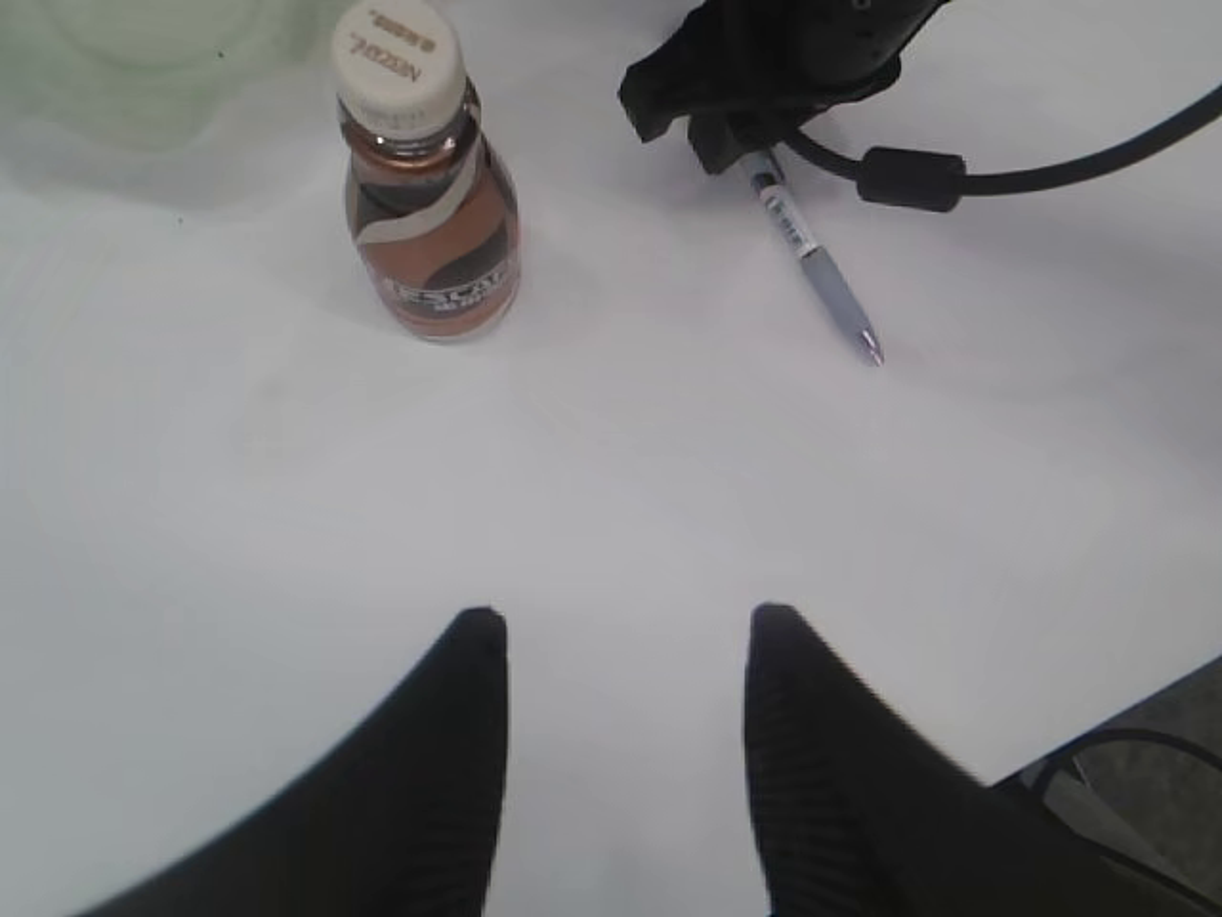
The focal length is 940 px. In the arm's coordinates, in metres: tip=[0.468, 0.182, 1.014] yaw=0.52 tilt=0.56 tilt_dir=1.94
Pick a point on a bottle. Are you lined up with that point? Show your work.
Bottle: at (430, 190)
Going straight down, the gripper lands at: (559, 624)
Error right in the picture ≈ -0.044 m
Error up in the picture ≈ 0.125 m
Picture right, in the arm's axes = (cos(yaw), sin(yaw)) = (cos(0.52), sin(0.52)) = (0.868, 0.497)
Picture up, in the arm's axes = (-sin(yaw), cos(yaw)) = (-0.497, 0.868)
Move = error right × picture right + error up × picture up = -0.044 × (0.868, 0.497) + 0.125 × (-0.497, 0.868) = (-0.100, 0.087) m
Target = tip + move = (0.468, 0.182) + (-0.100, 0.087) = (0.368, 0.269) m
Distance to move = √((-0.100)² + 0.087²) = 0.133 m
Lined up (within 0.02 m)? 0.133 ≥ 0.02, so no
